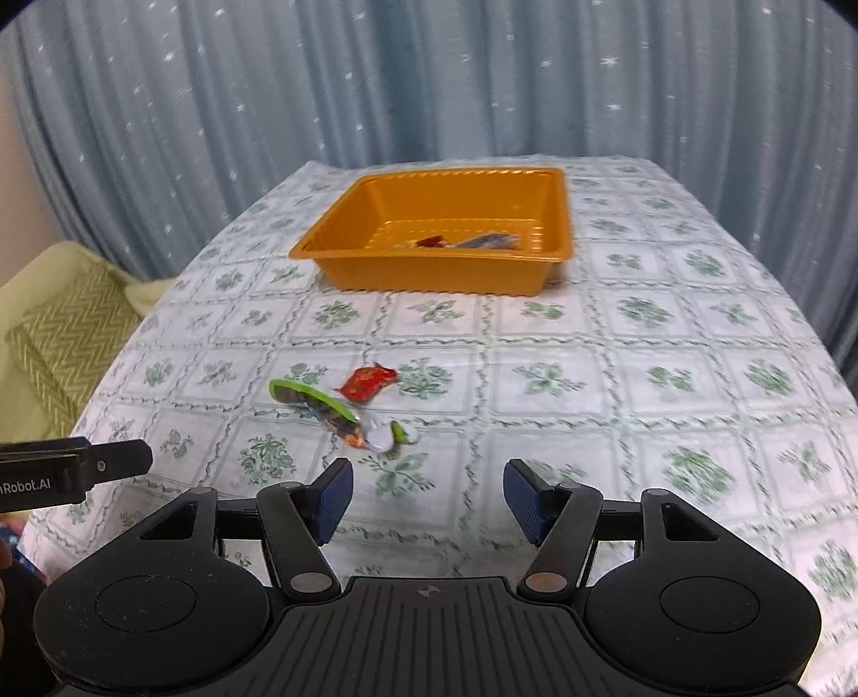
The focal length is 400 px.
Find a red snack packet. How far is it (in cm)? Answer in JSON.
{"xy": [368, 381], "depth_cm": 30.1}
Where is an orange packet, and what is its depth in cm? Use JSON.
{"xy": [351, 431], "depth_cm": 26.6}
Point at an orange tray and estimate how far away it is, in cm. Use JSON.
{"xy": [333, 238], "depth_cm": 43.2}
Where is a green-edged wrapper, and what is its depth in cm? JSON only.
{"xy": [308, 399], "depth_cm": 27.7}
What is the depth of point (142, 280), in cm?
110.4
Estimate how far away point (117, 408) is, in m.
0.35
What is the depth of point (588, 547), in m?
0.07
